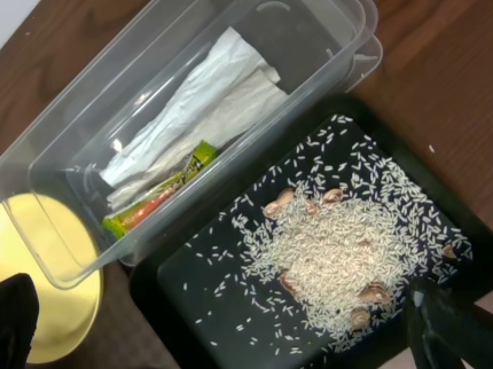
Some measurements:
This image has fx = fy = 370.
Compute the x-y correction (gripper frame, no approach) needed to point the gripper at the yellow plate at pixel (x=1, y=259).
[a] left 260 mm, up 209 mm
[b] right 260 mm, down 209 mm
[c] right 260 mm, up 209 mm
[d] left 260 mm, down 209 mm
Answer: [d]
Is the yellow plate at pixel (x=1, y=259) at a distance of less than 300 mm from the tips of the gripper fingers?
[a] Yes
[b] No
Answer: [b]
